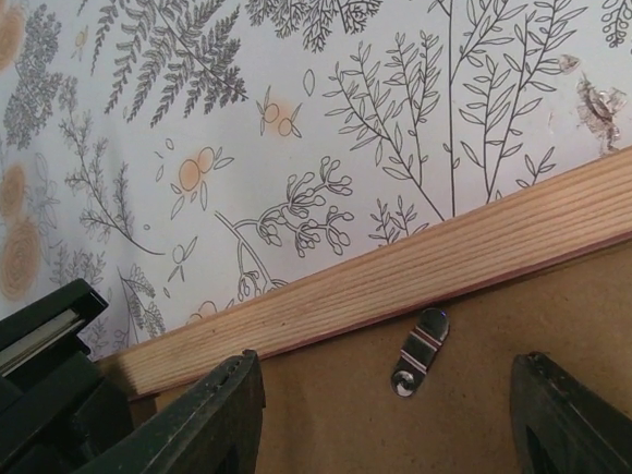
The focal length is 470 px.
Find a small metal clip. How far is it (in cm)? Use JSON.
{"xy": [424, 342], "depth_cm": 11.7}
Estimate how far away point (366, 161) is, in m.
0.14
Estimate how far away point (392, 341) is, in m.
0.12
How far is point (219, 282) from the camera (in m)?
0.16
